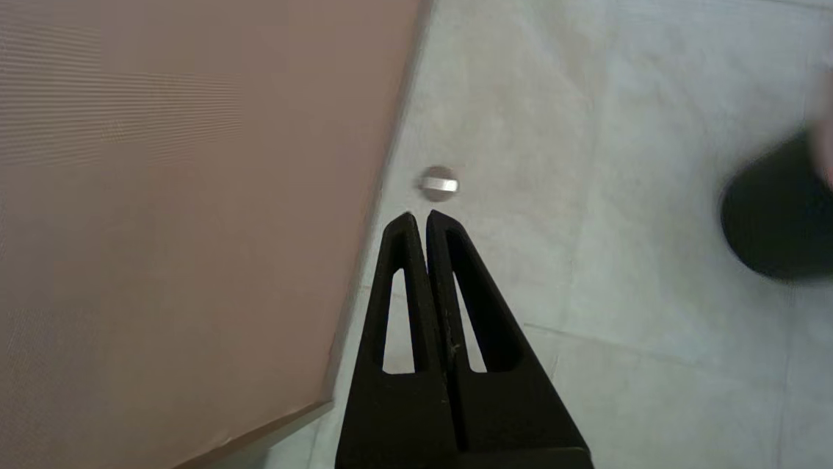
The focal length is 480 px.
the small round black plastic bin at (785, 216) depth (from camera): 0.567 m
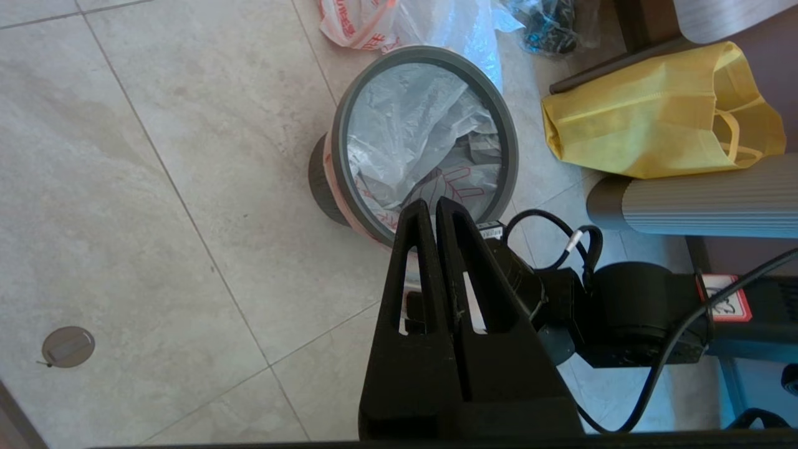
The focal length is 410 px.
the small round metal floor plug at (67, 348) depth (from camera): 0.590 m
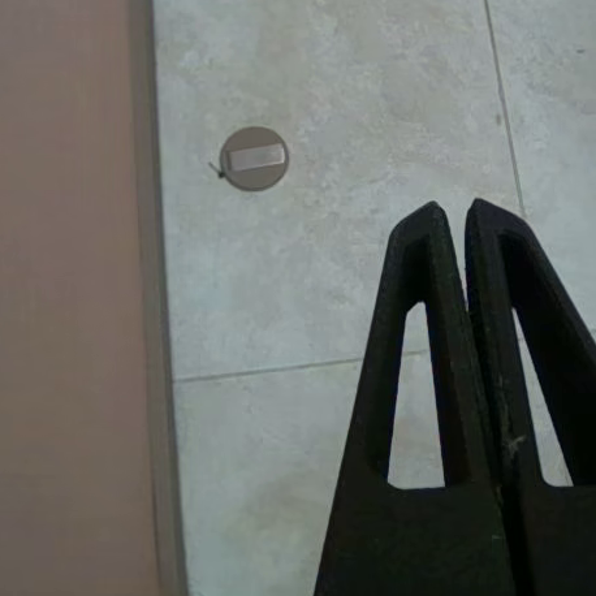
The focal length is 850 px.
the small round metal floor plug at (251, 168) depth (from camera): 0.732 m
